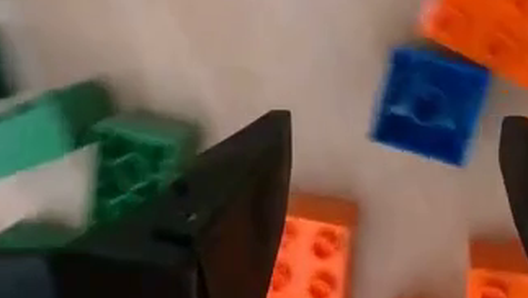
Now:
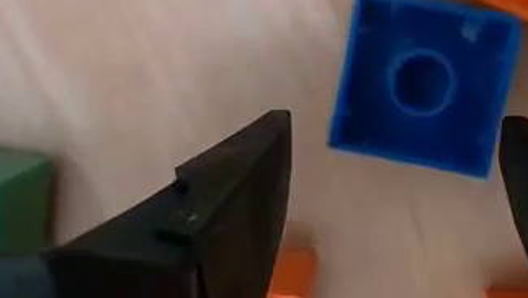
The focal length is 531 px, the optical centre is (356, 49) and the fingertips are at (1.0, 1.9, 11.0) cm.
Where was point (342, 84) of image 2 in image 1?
[377, 105]
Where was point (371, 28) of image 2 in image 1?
[399, 72]
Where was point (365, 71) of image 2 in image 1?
[394, 96]
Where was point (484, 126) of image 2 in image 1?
[466, 136]
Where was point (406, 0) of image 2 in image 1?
[421, 57]
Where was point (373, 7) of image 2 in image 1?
[400, 60]
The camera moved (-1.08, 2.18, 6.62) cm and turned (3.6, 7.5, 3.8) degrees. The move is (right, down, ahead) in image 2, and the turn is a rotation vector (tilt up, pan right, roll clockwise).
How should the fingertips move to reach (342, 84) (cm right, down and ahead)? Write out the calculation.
In image 1: (377, 105)
Lens distortion: small
With the camera's turn undone = (377, 105) rotated by (-3.6, -7.5, -3.8) degrees = (312, 140)
Parallax in y = 140 - 84 = 56 px
Pixels from centre = 140 - 49 = 91 px
Depth = (focal length × move down - pixels from centre × move ahead) / parallax = (531 × 2.18 - 91 × 6.62) / 56 = (1157.58 - 602.42) / 56 = 555.16 / 56 = 9.9 cm
Right of the camera = (x - centre x) × depth / focal length = (342 - 356) × 9.9 / 531 = -0.3 cm
Down from the camera = (y - centre y) × depth / focal length = (84 - 49) × 9.9 / 531 = 0.7 cm
Offset = (right, down, depth) - fingertips = (-0.3, 0.7, 9.9) - (1.0, 1.9, 11.0) = (-1.3, -1.2, -1.1) cm
If I closed now, would that point be between the fingertips? maybe
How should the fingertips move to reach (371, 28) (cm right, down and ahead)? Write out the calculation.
In image 1: (399, 72)
Lens distortion: small
With the camera's turn undone = (399, 72) rotated by (-3.6, -7.5, -3.8) degrees = (332, 105)
Parallax in y = 105 - 28 = 77 px
Pixels from centre = 105 - 49 = 56 px
Depth = (focal length × move down - pixels from centre × move ahead) / parallax = (531 × 2.18 - 56 × 6.62) / 77 = (1157.58 - 370.72) / 77 = 786.86 / 77 = 10.2 cm
Right of the camera = (x - centre x) × depth / focal length = (371 - 356) × 10.2 / 531 = 0.3 cm
Down from the camera = (y - centre y) × depth / focal length = (28 - 49) × 10.2 / 531 = -0.4 cm
Offset = (right, down, depth) - fingertips = (0.3, -0.4, 10.2) - (1.0, 1.9, 11.0) = (-0.7, -2.3, -0.8) cm
If I closed now, would that point be between the fingertips? no
